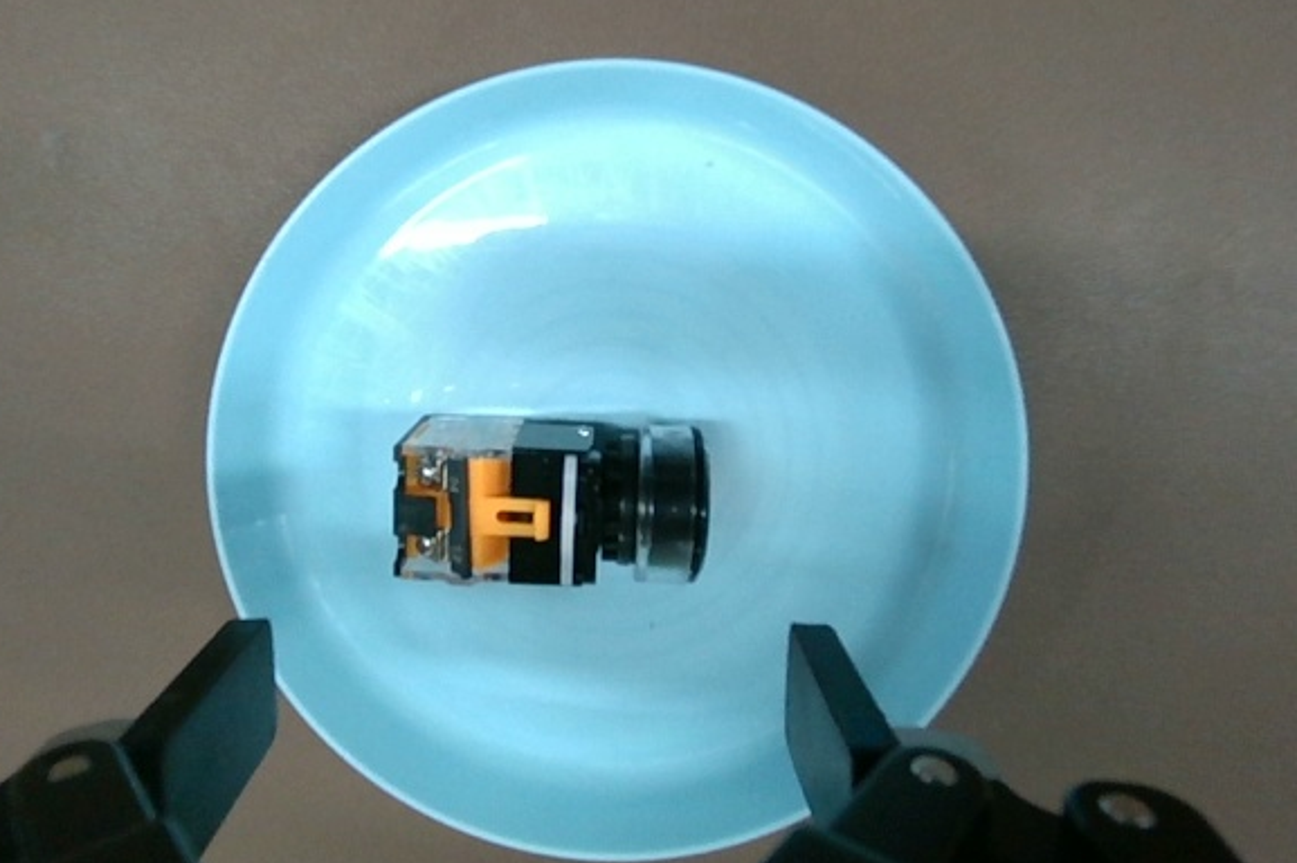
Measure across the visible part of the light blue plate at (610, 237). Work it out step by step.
True span: about 18.5 cm
Opposite edges: (293, 699), (936, 212)
Apparent span = sqrt((936 - 293)^2 + (699 - 212)^2) = 807 px
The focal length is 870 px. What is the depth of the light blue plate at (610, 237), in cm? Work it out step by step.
Distance = focal length * true span / apparent span = 870 * 18.5 / 807 = 19.9 cm
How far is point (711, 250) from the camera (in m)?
0.203
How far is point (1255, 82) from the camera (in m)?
0.201
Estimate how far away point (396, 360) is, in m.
0.209
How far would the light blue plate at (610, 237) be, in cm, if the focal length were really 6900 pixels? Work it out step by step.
Distance = focal length * true span / apparent span = 6900 * 18.5 / 807 = 158.2 cm
